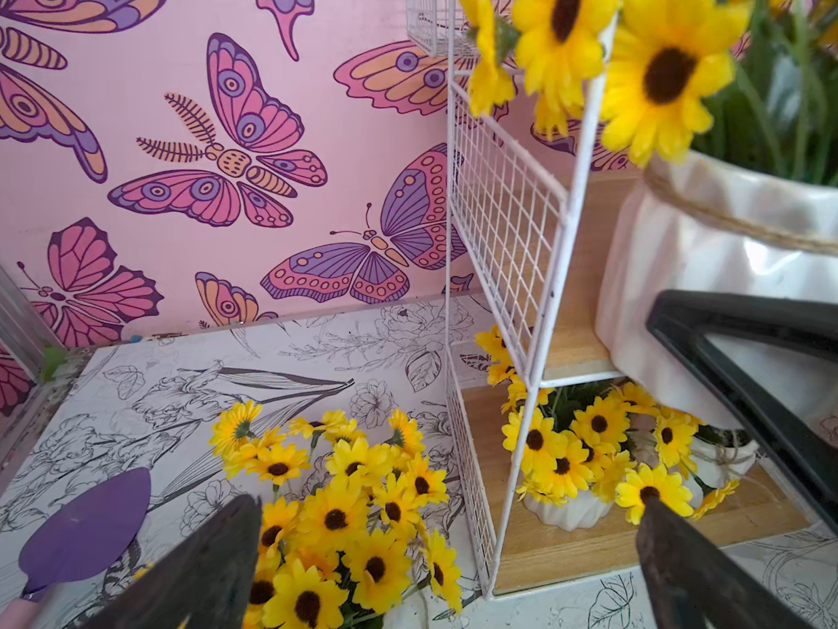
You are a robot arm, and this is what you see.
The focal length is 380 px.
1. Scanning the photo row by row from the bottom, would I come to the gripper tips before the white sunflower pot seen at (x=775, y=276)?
yes
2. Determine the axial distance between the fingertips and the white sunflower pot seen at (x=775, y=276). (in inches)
around 1.7 in
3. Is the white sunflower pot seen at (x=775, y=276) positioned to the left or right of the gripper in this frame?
right
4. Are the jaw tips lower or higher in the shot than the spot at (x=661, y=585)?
higher
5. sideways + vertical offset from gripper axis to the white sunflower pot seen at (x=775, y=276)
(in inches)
right by 3.8 in, up by 1.7 in
